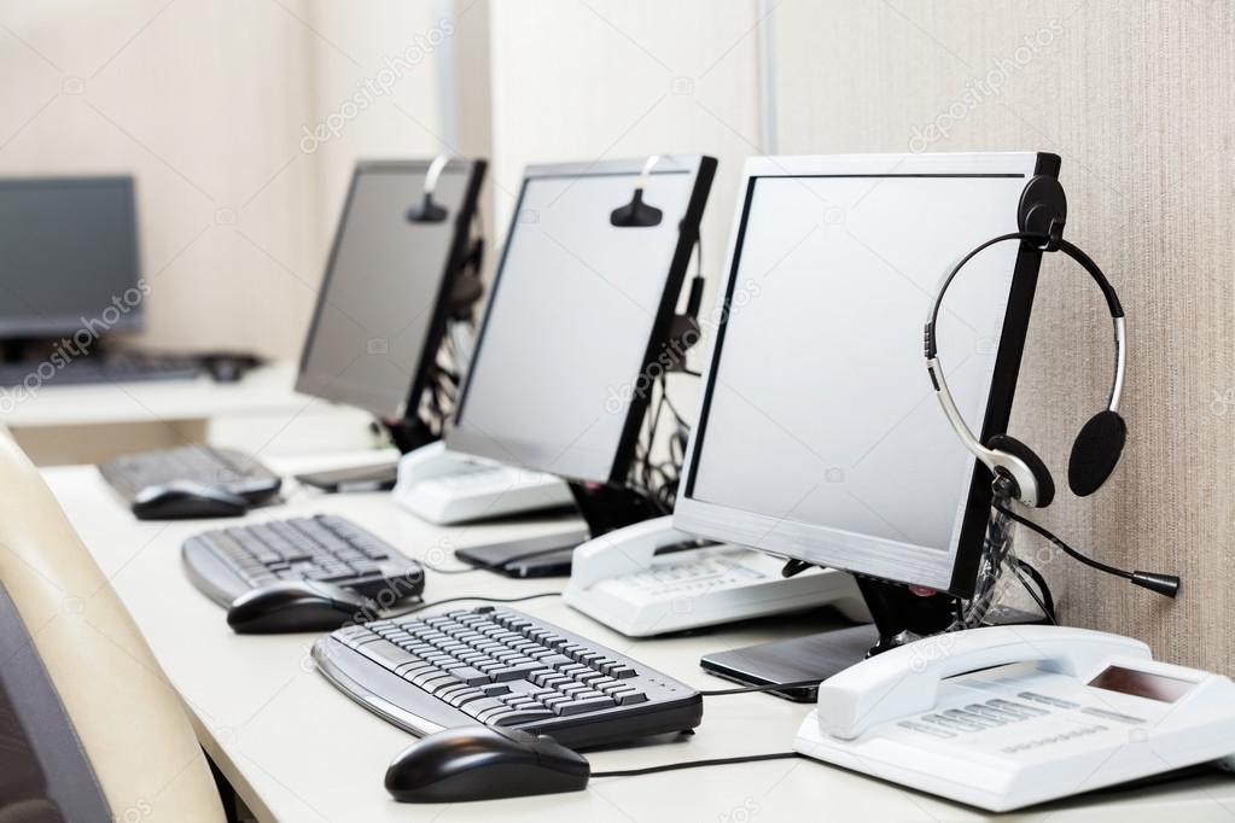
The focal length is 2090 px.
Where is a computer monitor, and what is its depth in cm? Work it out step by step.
Position in the image: (860, 365)
Endpoints: (811, 560), (912, 157)
Size in the image = √((912 - 811)² + (560 - 157)²) = 415 px
Real size ≈ 29.8 cm
Depth = focal length · real size / size in the image = 2090 · 29.8 / 415 = 150.1 cm
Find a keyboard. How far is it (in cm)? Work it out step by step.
Position in the image: (501, 676)
Endpoints: (313, 651), (702, 706)
Size in the image = √((702 - 313)² + (706 - 651)²) = 393 px
Real size ≈ 26.4 cm
Depth = focal length · real size / size in the image = 2090 · 26.4 / 393 = 140.4 cm
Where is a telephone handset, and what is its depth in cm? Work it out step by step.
Position in the image: (953, 658)
Endpoints: (819, 702), (1142, 643)
Size in the image = √((1142 - 819)² + (702 - 643)²) = 328 px
Real size ≈ 20.5 cm
Depth = focal length · real size / size in the image = 2090 · 20.5 / 328 = 130.6 cm
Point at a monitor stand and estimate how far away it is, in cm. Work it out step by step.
Position in the image: (848, 640)
Endpoints: (704, 669), (1040, 617)
Size in the image = √((1040 - 704)² + (669 - 617)²) = 340 px
Real size ≈ 24.0 cm
Depth = focal length · real size / size in the image = 2090 · 24.0 / 340 = 147.5 cm
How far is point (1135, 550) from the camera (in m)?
1.45
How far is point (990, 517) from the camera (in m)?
1.42
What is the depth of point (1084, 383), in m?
1.49
